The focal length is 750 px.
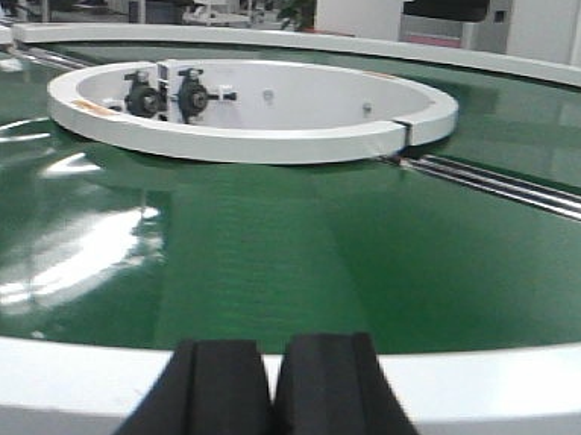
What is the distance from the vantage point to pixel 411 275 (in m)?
0.605

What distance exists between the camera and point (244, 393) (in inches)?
4.10

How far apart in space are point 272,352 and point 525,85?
4.121 feet

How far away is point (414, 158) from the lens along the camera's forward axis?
956 millimetres

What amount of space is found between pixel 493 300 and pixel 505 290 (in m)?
0.025

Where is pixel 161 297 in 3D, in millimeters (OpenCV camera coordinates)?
(-92, 57, 536)

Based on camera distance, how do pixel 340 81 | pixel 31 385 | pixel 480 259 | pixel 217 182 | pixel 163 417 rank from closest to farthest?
1. pixel 163 417
2. pixel 31 385
3. pixel 480 259
4. pixel 217 182
5. pixel 340 81

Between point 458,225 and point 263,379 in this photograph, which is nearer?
point 263,379

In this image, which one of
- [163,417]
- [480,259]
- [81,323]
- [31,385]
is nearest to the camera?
[163,417]

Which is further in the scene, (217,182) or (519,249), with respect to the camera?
(217,182)

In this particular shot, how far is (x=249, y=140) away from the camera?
0.845m

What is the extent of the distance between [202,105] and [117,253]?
2.492 ft

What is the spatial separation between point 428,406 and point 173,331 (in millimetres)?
194

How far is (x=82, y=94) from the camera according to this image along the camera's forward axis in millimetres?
1096

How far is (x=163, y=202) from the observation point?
2.379 feet

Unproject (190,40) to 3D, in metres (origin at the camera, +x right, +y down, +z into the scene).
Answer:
(-0.242, -0.432, 1.803)

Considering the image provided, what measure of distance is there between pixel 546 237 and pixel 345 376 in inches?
25.59

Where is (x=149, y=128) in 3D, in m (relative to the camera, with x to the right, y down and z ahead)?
(-0.162, -0.103, 0.856)

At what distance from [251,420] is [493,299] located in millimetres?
502

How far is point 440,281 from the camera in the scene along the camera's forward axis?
1.964 feet

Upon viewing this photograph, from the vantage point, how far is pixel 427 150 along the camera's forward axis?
3.270 feet

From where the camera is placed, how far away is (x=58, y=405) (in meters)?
0.341

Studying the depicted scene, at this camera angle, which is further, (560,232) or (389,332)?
(560,232)
